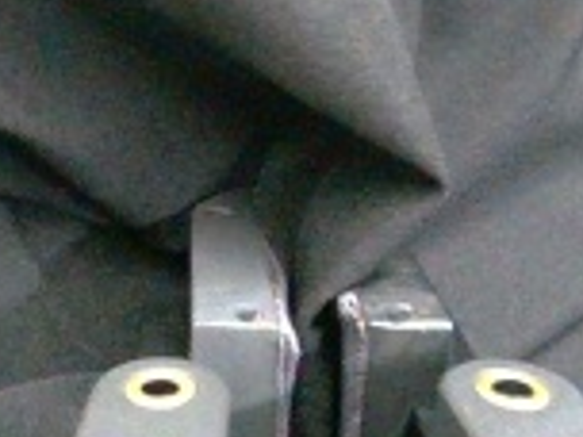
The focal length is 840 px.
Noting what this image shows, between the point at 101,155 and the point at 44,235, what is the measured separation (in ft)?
0.06

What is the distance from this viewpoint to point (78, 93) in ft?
0.33

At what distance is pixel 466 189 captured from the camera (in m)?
0.14

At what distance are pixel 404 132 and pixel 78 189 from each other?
0.148ft

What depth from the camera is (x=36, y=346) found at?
0.346ft

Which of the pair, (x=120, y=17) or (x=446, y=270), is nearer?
(x=120, y=17)

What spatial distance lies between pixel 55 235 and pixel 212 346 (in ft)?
0.15

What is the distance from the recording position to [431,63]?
12.2cm

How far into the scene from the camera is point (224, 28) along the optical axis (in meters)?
0.09

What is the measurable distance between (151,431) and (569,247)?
0.11 m

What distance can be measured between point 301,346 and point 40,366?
0.125 feet

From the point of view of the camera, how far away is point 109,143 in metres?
0.10

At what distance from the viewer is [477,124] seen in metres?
0.13

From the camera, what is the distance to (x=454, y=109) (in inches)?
4.95

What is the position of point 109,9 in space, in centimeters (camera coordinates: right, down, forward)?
(-2.2, -2.5, 9.9)

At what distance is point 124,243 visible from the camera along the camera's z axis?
0.383ft

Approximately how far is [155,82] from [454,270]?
64 mm

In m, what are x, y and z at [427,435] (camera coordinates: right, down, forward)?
(0.012, 0.020, 0.076)

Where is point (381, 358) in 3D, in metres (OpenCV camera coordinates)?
(0.008, 0.013, 0.079)

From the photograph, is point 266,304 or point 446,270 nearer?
point 266,304
